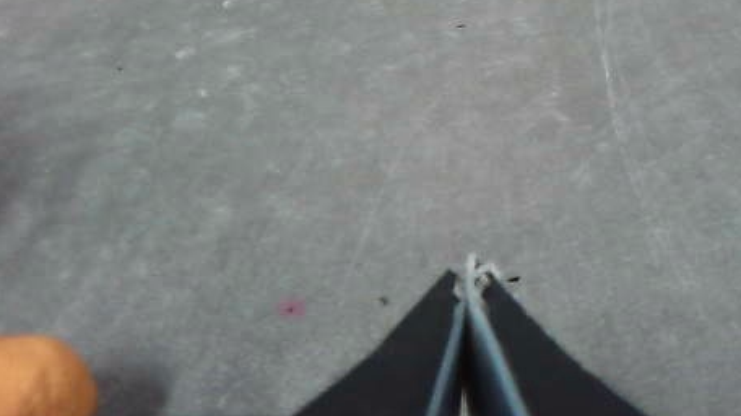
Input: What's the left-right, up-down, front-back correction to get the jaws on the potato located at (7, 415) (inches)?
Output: 5.2 to the left, then 2.9 down, then 2.0 forward
